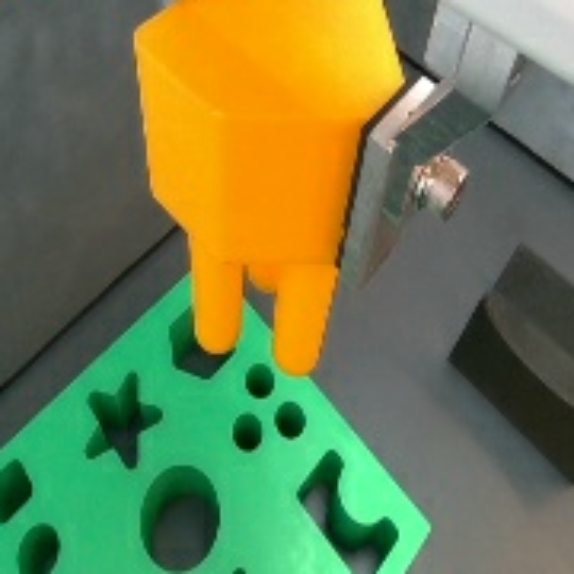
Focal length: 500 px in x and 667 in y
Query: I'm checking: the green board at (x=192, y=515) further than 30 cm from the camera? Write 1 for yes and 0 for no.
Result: 1
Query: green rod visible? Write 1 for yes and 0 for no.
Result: 0
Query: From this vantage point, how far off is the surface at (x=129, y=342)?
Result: 37.6 cm, roughly.
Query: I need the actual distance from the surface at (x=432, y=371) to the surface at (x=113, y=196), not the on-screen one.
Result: Just about 30.7 cm.
